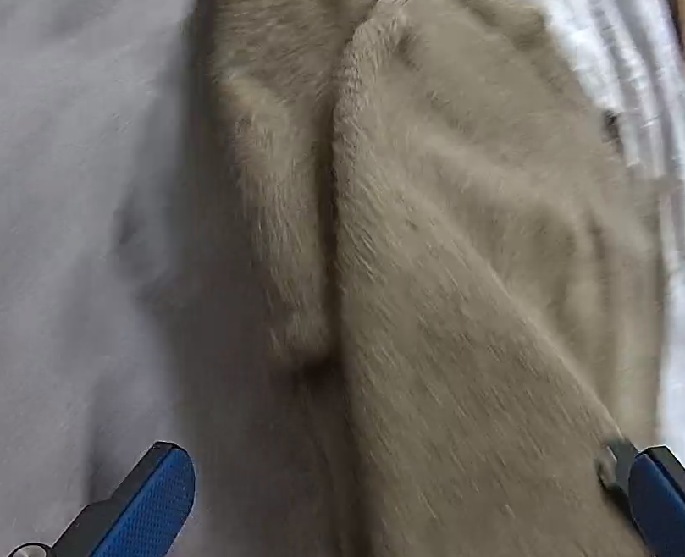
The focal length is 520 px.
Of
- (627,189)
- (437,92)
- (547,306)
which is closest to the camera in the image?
(437,92)

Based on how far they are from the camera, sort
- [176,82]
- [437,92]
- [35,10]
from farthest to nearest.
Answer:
[437,92], [176,82], [35,10]

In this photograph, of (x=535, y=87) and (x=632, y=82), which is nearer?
(x=535, y=87)

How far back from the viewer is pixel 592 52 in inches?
11.95

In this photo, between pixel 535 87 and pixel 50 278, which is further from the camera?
pixel 535 87

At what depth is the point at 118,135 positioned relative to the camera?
103 millimetres

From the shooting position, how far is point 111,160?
0.102 meters

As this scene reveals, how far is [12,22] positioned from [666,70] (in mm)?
546

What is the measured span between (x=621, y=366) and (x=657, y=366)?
102mm

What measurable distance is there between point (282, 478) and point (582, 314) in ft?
0.675

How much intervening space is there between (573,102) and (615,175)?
3.06 inches

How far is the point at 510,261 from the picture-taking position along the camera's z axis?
21.6 centimetres

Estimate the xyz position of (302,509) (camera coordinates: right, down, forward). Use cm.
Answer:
(-1.3, 6.7, 14.0)

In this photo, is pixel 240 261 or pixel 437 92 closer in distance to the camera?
pixel 240 261

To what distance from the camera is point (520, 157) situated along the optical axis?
231 millimetres

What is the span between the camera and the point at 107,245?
10.2 cm

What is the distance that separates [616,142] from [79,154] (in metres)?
0.339

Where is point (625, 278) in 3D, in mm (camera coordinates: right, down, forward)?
(199, -1, 329)

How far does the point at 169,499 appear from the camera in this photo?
9.9 centimetres

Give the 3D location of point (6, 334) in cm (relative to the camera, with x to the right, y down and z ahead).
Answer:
(-6.6, 1.0, 8.6)

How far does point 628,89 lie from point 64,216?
41.2 centimetres

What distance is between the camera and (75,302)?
97 millimetres

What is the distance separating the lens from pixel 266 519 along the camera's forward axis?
5.17 inches
